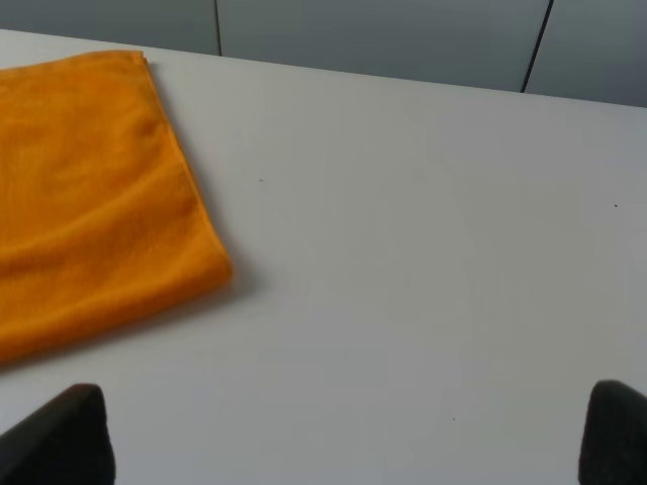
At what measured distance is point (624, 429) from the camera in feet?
0.37

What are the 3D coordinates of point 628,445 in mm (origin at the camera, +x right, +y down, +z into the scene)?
(54, 36, 110)

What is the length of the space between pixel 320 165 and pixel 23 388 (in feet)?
0.81

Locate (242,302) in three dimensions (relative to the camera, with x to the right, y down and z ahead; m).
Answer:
(-0.048, 0.034, 0.353)

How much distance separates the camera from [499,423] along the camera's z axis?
0.999 ft

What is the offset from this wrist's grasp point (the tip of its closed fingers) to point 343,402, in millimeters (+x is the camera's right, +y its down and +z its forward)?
(7, 49, 188)

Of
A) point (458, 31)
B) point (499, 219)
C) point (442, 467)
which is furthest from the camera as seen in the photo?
point (458, 31)

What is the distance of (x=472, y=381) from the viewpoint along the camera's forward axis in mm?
323

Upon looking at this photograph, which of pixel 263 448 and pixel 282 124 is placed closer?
pixel 263 448

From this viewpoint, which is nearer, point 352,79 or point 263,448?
point 263,448

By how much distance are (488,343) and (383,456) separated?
94mm

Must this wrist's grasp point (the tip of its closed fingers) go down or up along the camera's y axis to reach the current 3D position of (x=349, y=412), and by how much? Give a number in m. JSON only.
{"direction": "down", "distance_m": 0.053}

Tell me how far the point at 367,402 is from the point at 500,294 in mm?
115

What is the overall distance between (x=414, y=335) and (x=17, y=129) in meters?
0.32

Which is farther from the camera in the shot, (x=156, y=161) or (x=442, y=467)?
(x=156, y=161)

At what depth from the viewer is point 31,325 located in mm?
319

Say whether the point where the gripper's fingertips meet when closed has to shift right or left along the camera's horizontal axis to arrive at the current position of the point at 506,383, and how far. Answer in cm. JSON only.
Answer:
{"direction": "right", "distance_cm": 9.2}

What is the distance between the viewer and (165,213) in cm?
38.3

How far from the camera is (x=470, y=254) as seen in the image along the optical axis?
15.58 inches

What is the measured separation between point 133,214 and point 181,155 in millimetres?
73

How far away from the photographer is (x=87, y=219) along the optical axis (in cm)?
37.4

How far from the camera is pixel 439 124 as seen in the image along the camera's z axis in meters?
0.51

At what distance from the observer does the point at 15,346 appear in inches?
12.35

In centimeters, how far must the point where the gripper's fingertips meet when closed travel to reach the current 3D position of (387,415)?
19.4

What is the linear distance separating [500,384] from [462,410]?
2.8 cm

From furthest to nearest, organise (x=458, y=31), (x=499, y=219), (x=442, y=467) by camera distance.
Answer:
(x=458, y=31), (x=499, y=219), (x=442, y=467)

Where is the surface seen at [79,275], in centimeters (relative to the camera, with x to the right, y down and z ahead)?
(-13.7, 1.7, 34.6)
